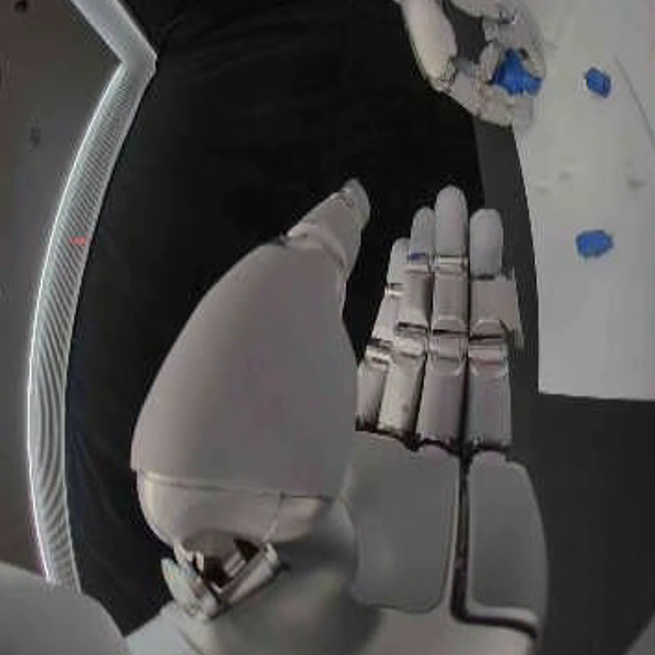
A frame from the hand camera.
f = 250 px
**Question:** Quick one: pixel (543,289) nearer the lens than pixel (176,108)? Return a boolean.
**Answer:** True

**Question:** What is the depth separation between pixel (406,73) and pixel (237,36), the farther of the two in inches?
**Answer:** About 9.1in further away.

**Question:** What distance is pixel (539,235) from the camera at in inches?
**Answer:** Approximately 7.1in.

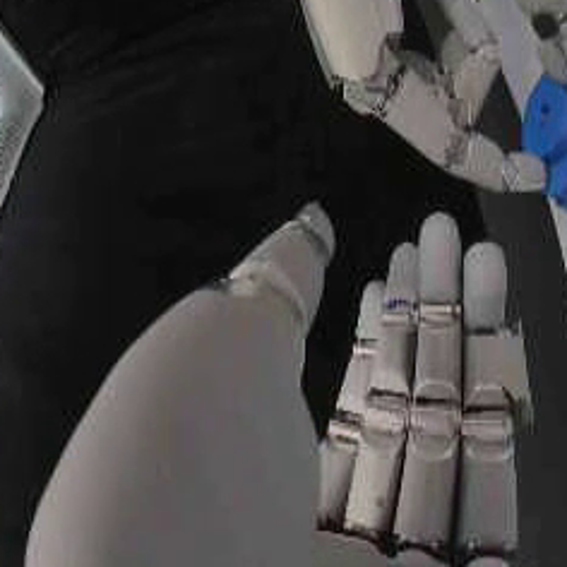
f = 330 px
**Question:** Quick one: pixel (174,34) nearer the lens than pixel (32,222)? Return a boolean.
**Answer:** False

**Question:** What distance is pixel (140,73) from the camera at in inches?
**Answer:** Approximately 47.9in.

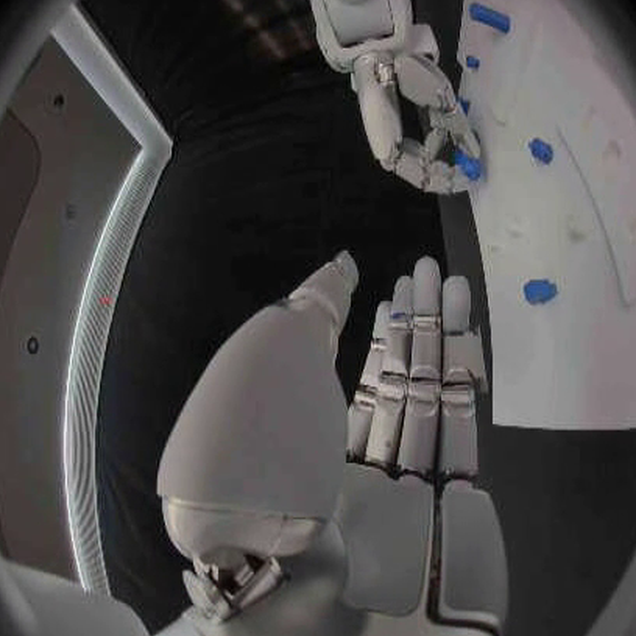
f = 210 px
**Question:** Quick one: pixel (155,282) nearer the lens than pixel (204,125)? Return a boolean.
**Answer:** True

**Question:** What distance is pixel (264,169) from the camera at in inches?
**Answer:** Approximately 38.4in.

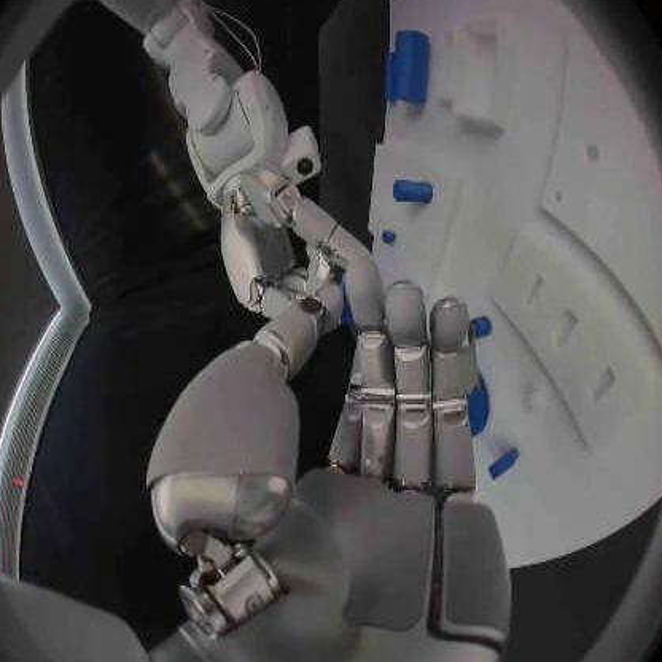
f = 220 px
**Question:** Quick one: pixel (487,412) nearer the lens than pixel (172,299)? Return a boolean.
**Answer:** True

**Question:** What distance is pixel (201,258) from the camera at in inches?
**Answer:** Approximately 52.5in.

